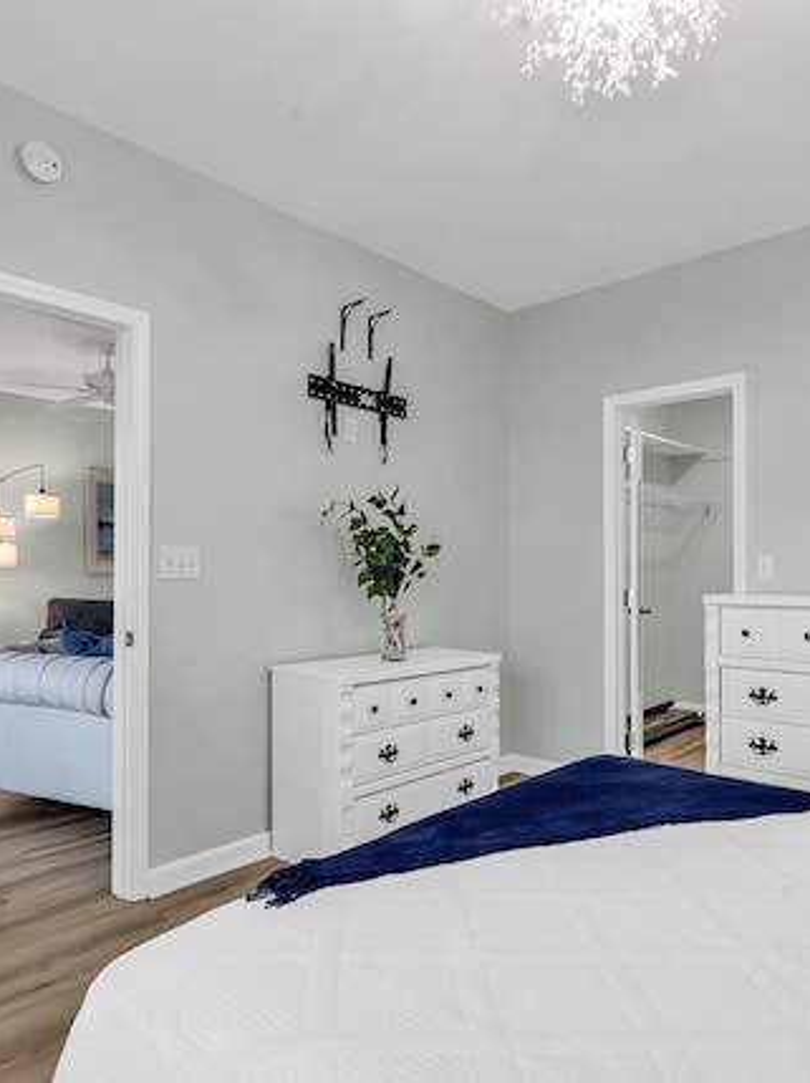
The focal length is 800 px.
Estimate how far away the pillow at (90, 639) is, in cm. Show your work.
Edges: (60, 637), (113, 644)
Actual size ≈ 26.7 cm
Apparent size = sqrt((113 - 60)^2 + (644 - 637)^2) = 53 px
Distance from the camera = focal length * actual size / apparent size = 800 * 26.7 / 53 = 403.0 cm
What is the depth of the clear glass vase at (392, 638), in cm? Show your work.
Edges: (394, 608), (394, 662)
Actual size ≈ 23.4 cm
Apparent size = 662 - 608 = 54 px
Distance from the camera = focal length * actual size / apparent size = 800 * 23.4 / 54 = 346.7 cm
